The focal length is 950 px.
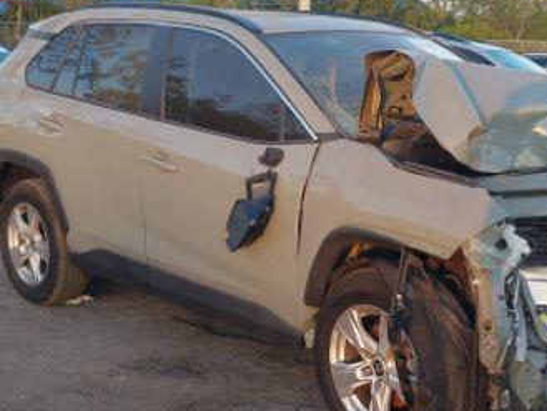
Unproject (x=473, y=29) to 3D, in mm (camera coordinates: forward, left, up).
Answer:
(41584, -8787, 7767)

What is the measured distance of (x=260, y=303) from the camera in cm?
453

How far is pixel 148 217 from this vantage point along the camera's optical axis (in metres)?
5.12

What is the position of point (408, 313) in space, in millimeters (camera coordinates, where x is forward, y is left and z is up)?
(3655, -522, -419)

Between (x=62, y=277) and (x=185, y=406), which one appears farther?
(x=62, y=277)

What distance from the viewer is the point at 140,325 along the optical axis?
19.2 ft

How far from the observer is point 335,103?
4.48 meters

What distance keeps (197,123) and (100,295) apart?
6.67 feet

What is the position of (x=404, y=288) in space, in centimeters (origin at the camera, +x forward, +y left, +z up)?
(369, -51, -32)

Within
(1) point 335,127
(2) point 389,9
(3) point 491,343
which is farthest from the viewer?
(2) point 389,9

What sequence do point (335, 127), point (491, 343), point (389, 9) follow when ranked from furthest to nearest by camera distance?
1. point (389, 9)
2. point (335, 127)
3. point (491, 343)

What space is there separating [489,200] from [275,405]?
170cm

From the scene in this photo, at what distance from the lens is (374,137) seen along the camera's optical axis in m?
4.21

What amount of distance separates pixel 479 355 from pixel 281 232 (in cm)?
121

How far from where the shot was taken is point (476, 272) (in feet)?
11.5

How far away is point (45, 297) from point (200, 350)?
48.7 inches

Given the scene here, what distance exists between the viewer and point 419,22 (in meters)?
35.7

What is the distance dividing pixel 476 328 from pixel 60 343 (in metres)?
2.83

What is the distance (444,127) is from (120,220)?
2.14 m

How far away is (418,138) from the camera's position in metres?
4.19

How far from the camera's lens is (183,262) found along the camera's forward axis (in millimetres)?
4930

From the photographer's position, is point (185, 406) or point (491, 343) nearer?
point (491, 343)
